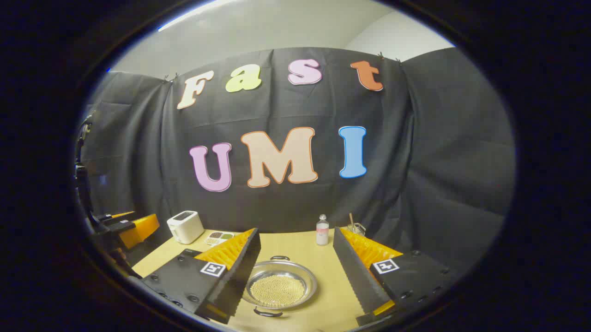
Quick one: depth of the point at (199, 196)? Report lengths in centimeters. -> About 73 centimeters.
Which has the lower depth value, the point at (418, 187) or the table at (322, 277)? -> The table at (322, 277).
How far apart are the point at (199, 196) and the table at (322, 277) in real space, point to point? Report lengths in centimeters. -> About 80 centimeters.
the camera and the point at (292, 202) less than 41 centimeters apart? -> No.
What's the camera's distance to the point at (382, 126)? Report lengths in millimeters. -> About 685 millimeters.
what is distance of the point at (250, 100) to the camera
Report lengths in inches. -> About 26 inches.
